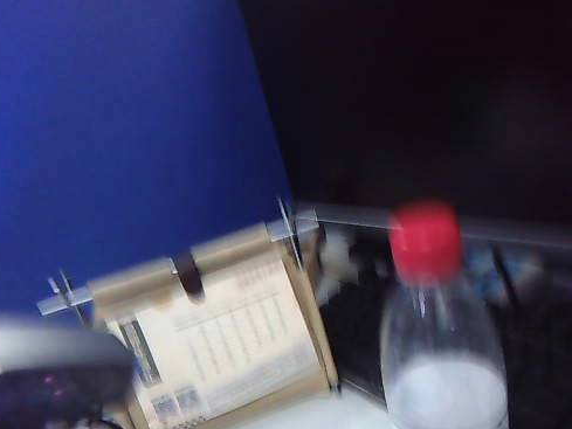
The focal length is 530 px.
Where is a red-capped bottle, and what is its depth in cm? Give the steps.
Position in the image: (442, 362)
Edges: (385, 390), (503, 374)
Apparent size = √((503 − 385)² + (390 − 374)²) = 119 px
Actual size ≈ 5.9 cm
Distance = focal length × actual size / apparent size = 530 × 5.9 / 119 = 26.3 cm
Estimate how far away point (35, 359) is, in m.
0.16
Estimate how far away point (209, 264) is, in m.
0.47
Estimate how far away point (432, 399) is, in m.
0.26
